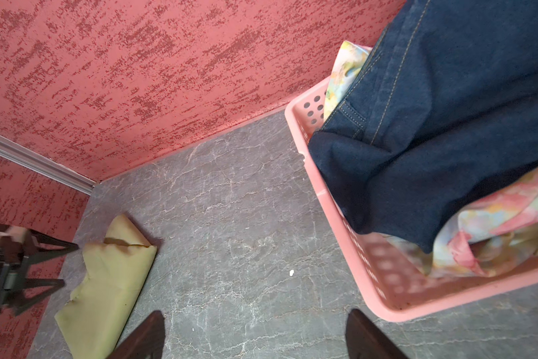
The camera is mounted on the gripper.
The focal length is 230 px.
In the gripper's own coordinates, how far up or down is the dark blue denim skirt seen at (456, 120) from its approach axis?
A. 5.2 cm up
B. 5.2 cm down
A
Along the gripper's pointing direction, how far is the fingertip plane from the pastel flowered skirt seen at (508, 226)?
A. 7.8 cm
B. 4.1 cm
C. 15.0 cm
A
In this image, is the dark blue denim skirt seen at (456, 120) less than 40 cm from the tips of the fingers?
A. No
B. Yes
B
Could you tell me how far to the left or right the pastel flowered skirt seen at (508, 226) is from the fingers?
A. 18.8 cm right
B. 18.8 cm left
A
